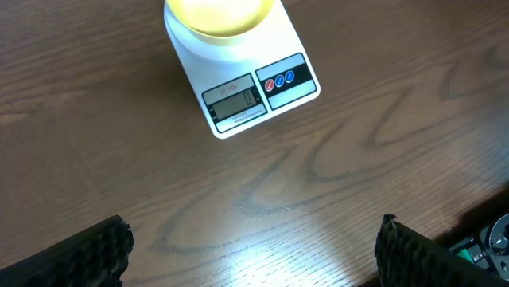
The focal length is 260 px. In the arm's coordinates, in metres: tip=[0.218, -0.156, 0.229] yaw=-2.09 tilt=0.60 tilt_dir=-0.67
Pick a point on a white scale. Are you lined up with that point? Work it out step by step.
White scale: at (251, 76)
Going straight down, the gripper lands at: (236, 196)
Gap right in the picture ≈ 0.016 m
Gap up in the picture ≈ 0.149 m
Picture right, in the arm's axes = (cos(yaw), sin(yaw)) = (cos(-2.09), sin(-2.09)) = (-0.496, -0.868)
Picture up, in the arm's axes = (-sin(yaw), cos(yaw)) = (0.868, -0.496)
Move = gap right × picture right + gap up × picture up = 0.016 × (-0.496, -0.868) + 0.149 × (0.868, -0.496) = (0.121, -0.088) m
Target = tip + move = (0.218, -0.156) + (0.121, -0.088) = (0.339, -0.244) m
Distance to move = √(0.121² + (-0.088)²) = 0.150 m
Lined up (within 0.02 m)? 0.150 ≥ 0.02, so no
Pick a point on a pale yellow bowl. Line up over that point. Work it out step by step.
Pale yellow bowl: at (219, 20)
Going straight down, the gripper lands at: (236, 196)
Gap right in the picture ≈ -0.025 m
Gap up in the picture ≈ 0.209 m
Picture right, in the arm's axes = (cos(yaw), sin(yaw)) = (cos(-2.09), sin(-2.09)) = (-0.496, -0.868)
Picture up, in the arm's axes = (-sin(yaw), cos(yaw)) = (0.868, -0.496)
Move = gap right × picture right + gap up × picture up = -0.025 × (-0.496, -0.868) + 0.209 × (0.868, -0.496) = (0.194, -0.082) m
Target = tip + move = (0.218, -0.156) + (0.194, -0.082) = (0.412, -0.238) m
Distance to move = √(0.194² + (-0.082)²) = 0.211 m
Lined up before the move (within 0.02 m)? 0.211 ≥ 0.02, so no
